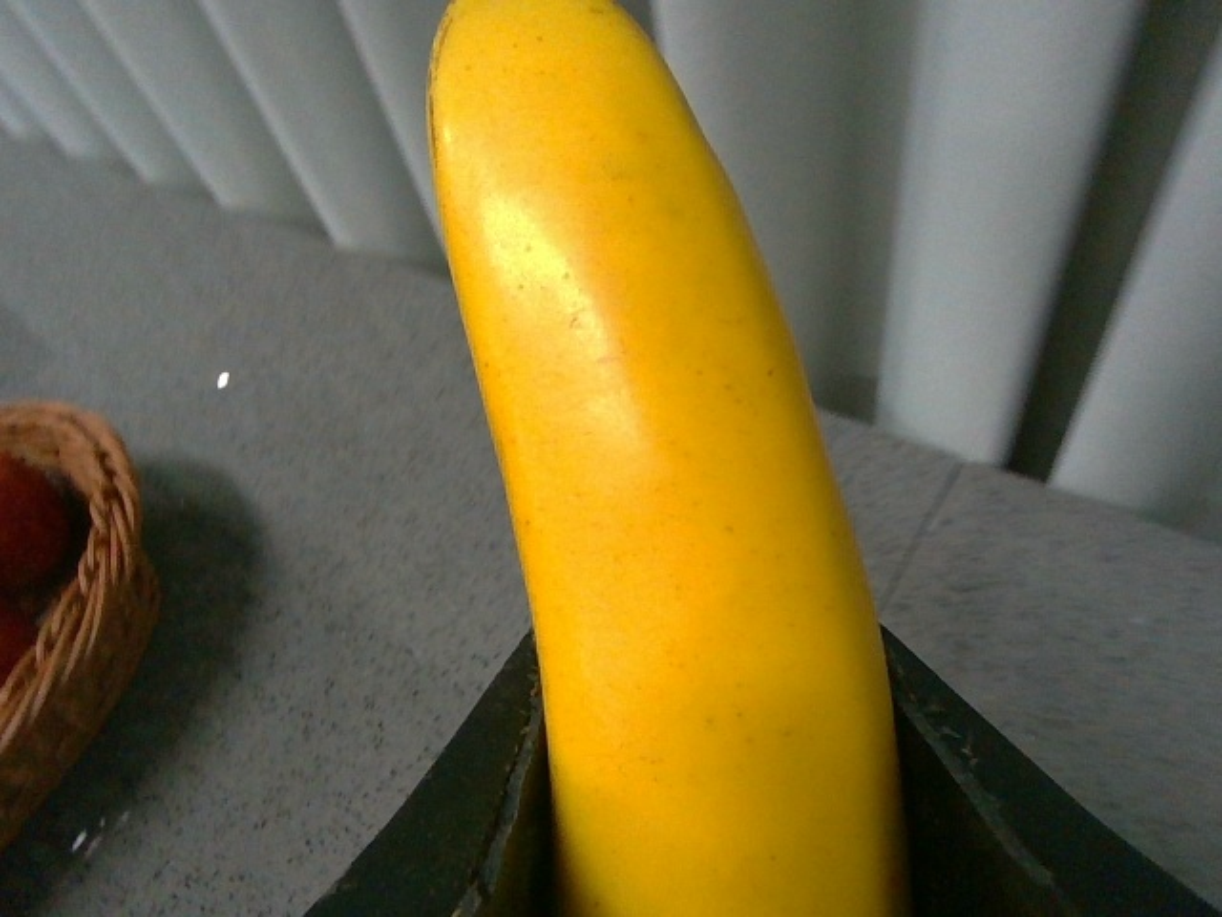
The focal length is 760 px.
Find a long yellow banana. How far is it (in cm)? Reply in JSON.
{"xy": [718, 702], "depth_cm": 6.5}
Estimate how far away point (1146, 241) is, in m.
0.24
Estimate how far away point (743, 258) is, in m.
0.08
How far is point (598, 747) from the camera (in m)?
0.07
